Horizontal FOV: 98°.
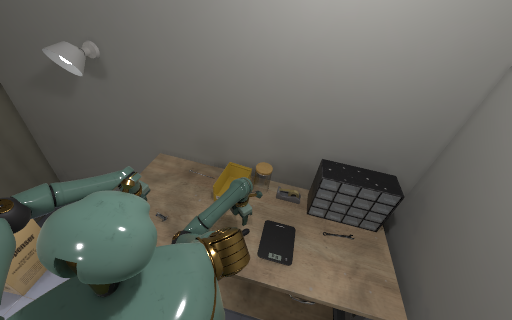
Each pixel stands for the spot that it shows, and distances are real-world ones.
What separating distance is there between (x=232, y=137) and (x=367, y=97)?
74.8cm

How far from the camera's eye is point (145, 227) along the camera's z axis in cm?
34.6

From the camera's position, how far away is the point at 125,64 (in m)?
1.22

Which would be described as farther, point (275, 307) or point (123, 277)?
point (275, 307)

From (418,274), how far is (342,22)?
119.9cm

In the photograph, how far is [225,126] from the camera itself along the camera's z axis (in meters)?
1.32

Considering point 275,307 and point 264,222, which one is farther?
point 275,307

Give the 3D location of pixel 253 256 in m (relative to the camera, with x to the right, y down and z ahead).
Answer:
(-0.012, 0.461, 1.067)

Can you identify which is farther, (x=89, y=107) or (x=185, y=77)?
(x=89, y=107)

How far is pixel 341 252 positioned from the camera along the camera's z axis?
44.84 inches

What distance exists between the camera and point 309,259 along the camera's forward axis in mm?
1089

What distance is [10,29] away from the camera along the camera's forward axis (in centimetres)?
125.2

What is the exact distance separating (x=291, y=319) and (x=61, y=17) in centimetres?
215.8

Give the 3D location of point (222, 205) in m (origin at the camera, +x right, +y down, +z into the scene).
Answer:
(-0.127, 0.172, 0.845)

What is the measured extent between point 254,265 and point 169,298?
0.70 meters

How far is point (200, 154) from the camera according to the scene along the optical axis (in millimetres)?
1496

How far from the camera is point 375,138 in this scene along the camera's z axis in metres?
1.15

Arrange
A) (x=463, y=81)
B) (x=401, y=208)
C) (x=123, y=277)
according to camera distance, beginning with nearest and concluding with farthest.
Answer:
(x=123, y=277) < (x=463, y=81) < (x=401, y=208)

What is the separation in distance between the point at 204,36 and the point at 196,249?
0.96 meters

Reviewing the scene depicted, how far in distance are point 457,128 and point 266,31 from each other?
3.220 ft

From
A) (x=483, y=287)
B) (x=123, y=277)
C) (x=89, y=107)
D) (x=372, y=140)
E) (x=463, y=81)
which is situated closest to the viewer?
(x=123, y=277)

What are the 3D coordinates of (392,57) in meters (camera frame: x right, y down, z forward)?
(0.566, -0.425, 0.926)

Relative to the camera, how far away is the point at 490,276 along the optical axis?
0.75 metres
